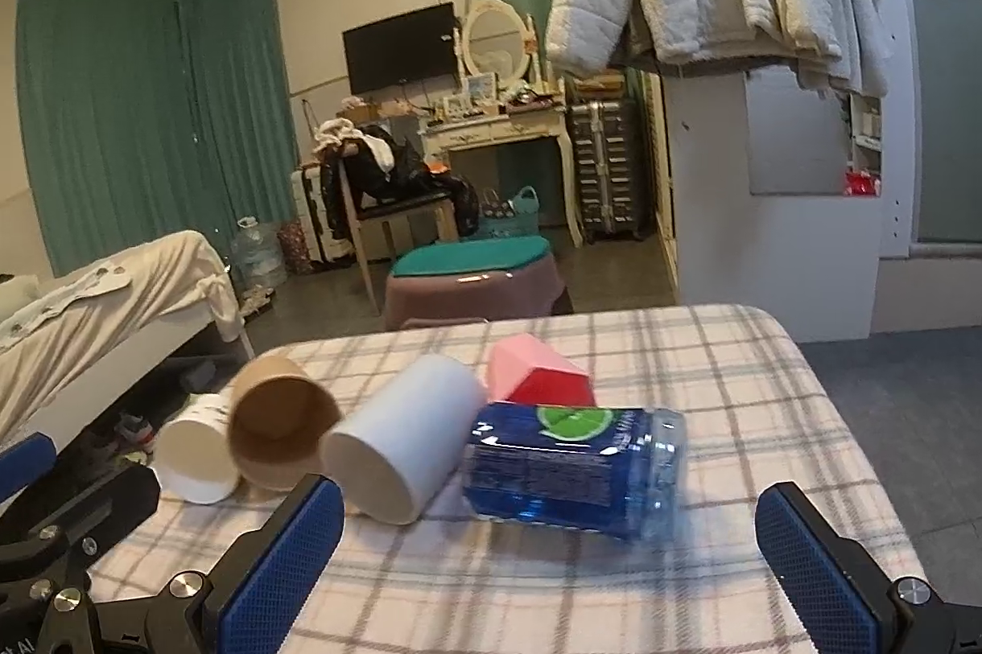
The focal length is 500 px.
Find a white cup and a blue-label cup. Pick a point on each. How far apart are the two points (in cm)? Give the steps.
White cup: pixel (399, 450), depth ≈ 25.6 cm
Blue-label cup: pixel (571, 469), depth ≈ 22.4 cm
Offset in the image plane ≈ 9.2 cm
Depth offset = 25.6 - 22.4 = 3.2 cm
Distance = √(offset in the image plane² + depth offset²) = √(9.2² + 3.2²) = 9.7 cm
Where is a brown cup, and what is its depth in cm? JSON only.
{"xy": [282, 425], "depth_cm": 36.4}
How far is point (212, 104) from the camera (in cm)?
280.9
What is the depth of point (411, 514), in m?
0.27
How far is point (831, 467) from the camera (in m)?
0.26
